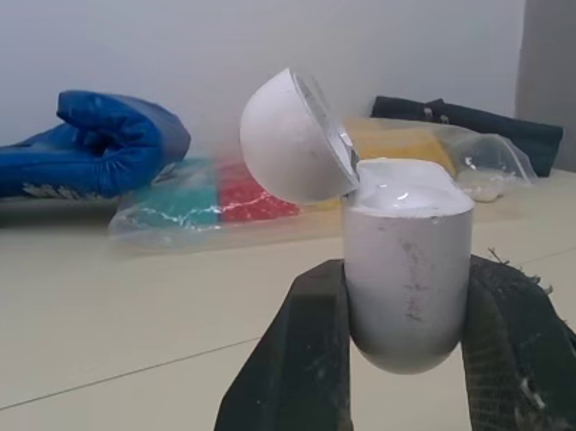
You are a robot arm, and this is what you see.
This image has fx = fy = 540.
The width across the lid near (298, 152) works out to 0.017 metres.
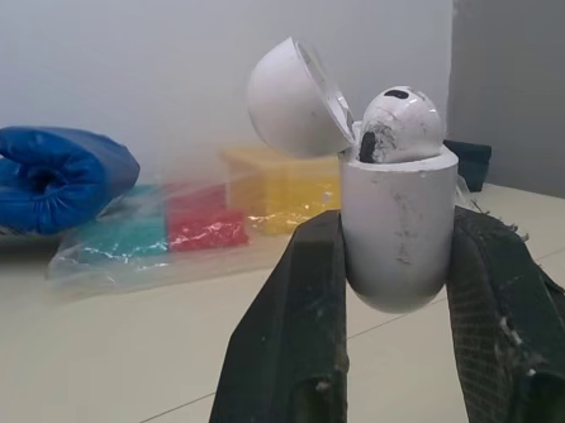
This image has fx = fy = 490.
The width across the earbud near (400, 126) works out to 0.014 metres.
